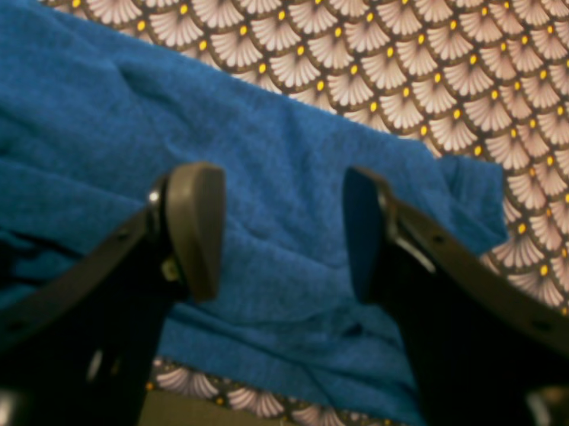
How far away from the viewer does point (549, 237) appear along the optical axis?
21.2 centimetres

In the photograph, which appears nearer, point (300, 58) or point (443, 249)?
point (443, 249)

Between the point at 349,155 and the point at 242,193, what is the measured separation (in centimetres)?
6.5

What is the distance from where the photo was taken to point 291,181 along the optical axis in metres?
0.186

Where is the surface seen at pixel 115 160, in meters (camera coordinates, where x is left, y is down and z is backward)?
(0.082, -0.026, -0.158)

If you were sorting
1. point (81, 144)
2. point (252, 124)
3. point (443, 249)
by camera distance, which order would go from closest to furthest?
1. point (443, 249)
2. point (81, 144)
3. point (252, 124)

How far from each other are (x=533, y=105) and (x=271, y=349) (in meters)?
0.237

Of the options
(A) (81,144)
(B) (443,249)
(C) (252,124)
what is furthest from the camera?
(C) (252,124)

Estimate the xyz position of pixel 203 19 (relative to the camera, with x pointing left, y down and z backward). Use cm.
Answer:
(4.9, -11.7, -19.5)

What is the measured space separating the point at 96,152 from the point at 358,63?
162 mm

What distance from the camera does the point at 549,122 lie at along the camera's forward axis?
0.738 feet

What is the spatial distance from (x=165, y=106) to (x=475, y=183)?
18.1 cm

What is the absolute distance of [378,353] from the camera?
17.9 cm

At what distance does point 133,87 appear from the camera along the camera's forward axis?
0.184 meters

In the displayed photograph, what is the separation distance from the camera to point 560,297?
20.8 centimetres

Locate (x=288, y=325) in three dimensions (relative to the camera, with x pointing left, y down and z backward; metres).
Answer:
(-0.002, 0.061, -0.176)

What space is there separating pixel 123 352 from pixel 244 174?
12.8cm

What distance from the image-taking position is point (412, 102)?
21.1 cm

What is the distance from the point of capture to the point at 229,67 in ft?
0.637

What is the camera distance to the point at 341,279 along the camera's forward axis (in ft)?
0.541

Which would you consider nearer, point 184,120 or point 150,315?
point 150,315

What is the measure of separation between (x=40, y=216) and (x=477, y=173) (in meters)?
0.228
